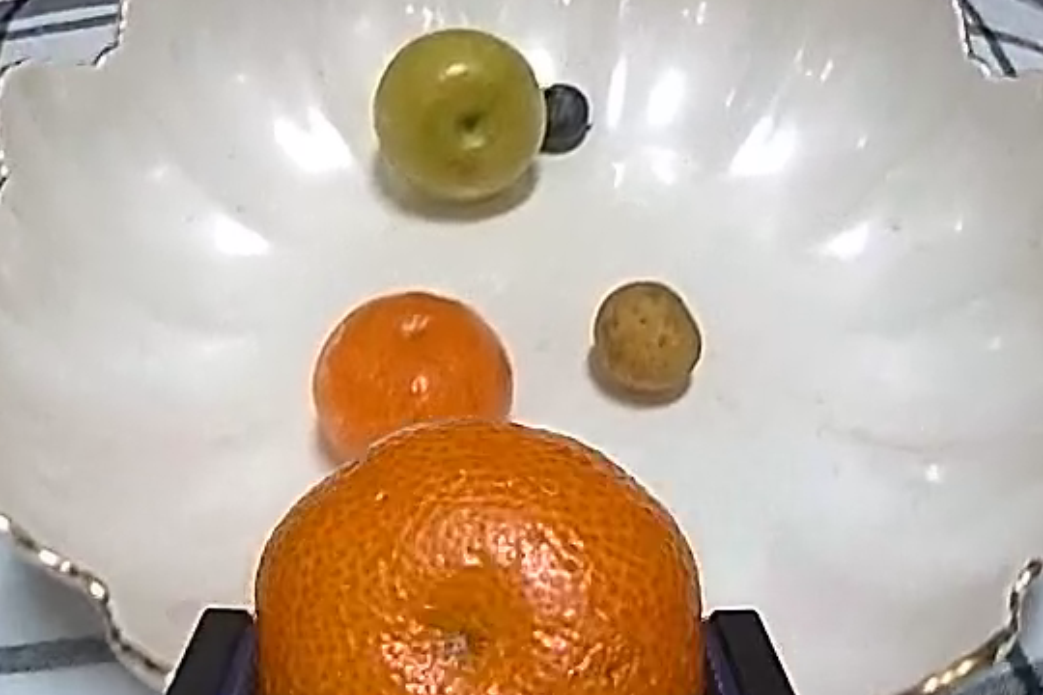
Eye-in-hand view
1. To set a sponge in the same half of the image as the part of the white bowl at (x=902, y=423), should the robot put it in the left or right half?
right
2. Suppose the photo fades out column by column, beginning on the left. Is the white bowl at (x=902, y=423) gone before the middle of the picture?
no
